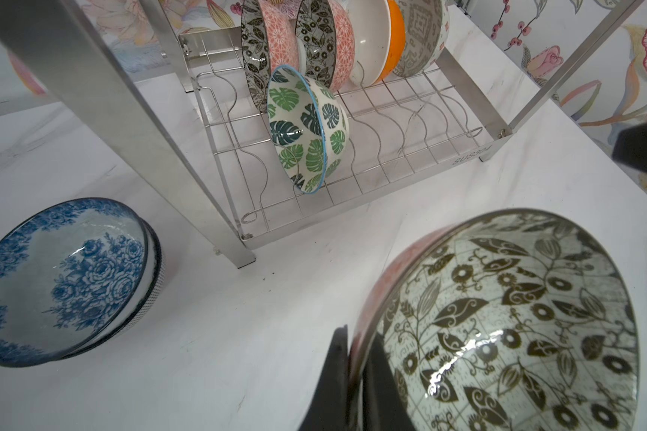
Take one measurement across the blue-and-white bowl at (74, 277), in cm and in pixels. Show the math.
Real size ≈ 11.6 cm
Edge pixels: (81, 198), (81, 353)
Apparent size = 353 − 198 = 155 px
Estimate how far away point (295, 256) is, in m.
0.298
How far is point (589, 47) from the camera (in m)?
0.248
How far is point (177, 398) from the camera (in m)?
0.229
